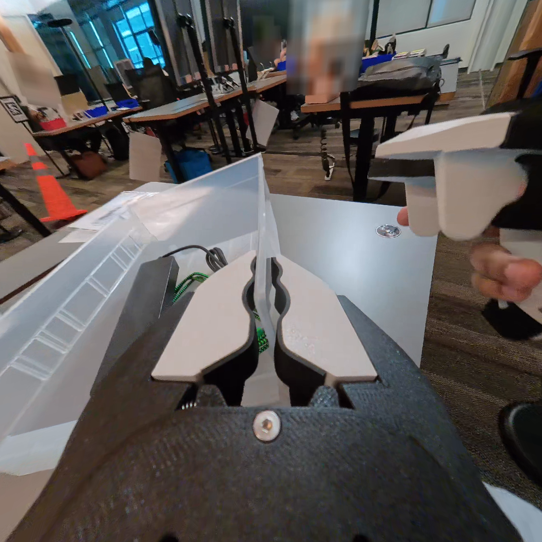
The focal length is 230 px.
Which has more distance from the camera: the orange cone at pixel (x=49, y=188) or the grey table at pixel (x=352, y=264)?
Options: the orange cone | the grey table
the orange cone
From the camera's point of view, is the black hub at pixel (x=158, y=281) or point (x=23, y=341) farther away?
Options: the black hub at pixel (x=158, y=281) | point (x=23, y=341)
the black hub at pixel (x=158, y=281)
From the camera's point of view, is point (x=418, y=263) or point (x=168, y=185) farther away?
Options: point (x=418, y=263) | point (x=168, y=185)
point (x=168, y=185)
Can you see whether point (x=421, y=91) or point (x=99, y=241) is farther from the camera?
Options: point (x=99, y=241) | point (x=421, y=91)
point (x=421, y=91)
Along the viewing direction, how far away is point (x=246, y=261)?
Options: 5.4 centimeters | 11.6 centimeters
11.6 centimeters
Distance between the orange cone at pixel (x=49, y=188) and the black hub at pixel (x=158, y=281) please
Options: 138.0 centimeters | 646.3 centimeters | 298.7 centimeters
298.7 centimeters
